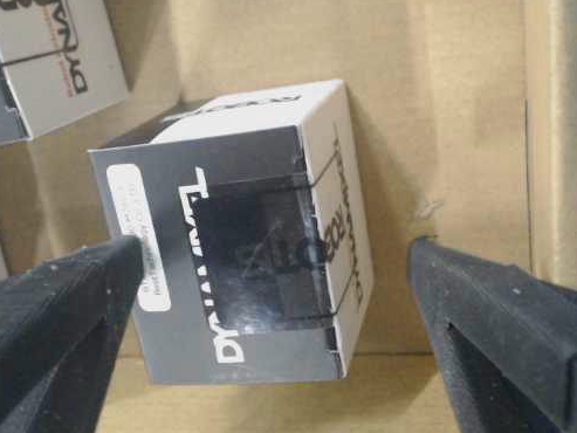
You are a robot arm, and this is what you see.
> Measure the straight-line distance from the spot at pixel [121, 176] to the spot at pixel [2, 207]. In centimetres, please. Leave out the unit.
9.3
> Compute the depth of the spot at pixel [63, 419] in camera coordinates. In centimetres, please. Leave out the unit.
12.1
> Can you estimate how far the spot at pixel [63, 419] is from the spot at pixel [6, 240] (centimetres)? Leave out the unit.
13.3
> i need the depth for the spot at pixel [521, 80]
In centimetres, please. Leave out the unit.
19.2
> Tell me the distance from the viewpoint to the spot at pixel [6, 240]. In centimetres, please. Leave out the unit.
24.0
